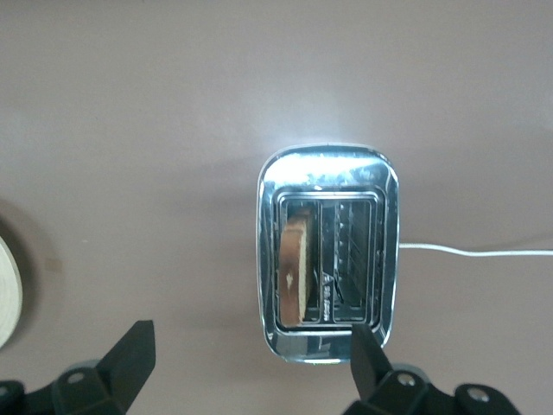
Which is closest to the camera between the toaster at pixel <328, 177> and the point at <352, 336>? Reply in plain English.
The nearer to the camera, of the toaster at pixel <328, 177> and the point at <352, 336>, is the point at <352, 336>.
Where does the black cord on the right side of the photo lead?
The cord is white; it leads to the toaster.
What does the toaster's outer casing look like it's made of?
It looks like shiny, polished metal.
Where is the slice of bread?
The bread is in the left slot of the toaster.
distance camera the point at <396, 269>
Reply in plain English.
The point at <396, 269> has a depth from the camera of 370 millimetres.
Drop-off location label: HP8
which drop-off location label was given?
HP8
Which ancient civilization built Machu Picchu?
The Inca
